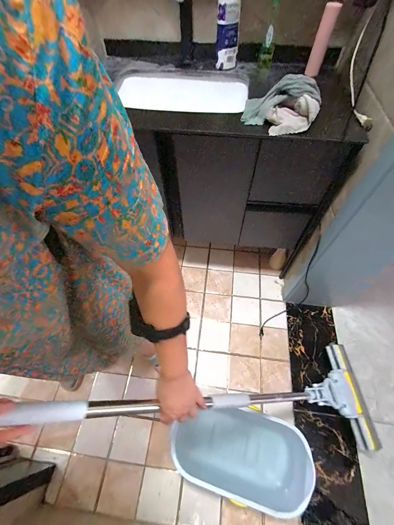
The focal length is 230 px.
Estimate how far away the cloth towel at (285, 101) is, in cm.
67.6
